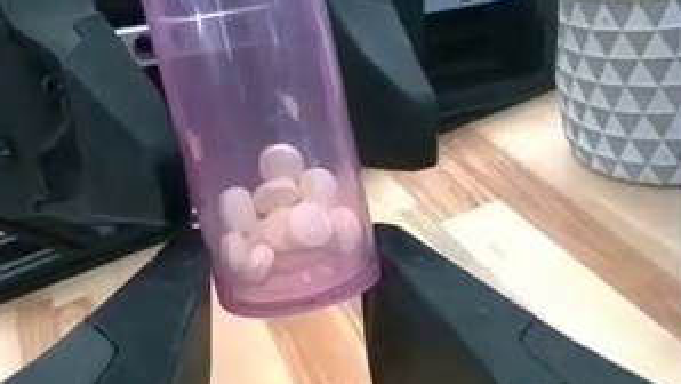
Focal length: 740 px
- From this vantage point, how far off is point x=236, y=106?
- About 9.3cm from the camera.
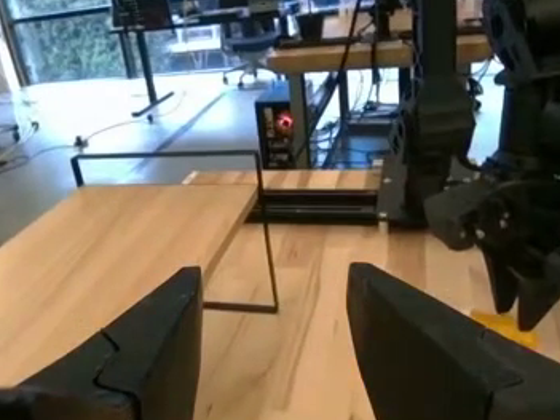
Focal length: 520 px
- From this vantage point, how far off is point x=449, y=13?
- About 57.9cm from the camera.
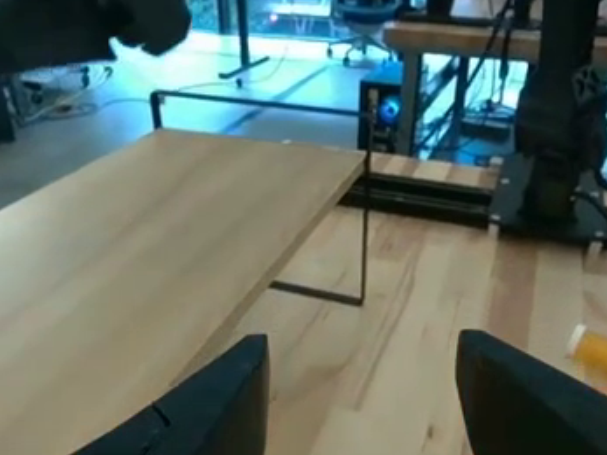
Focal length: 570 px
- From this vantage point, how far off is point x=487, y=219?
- About 64.4cm from the camera.
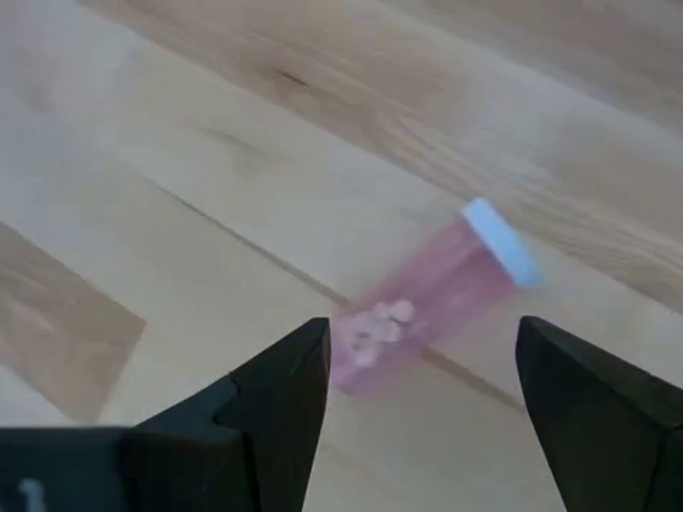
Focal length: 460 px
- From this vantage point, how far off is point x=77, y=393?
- About 18.0cm from the camera.
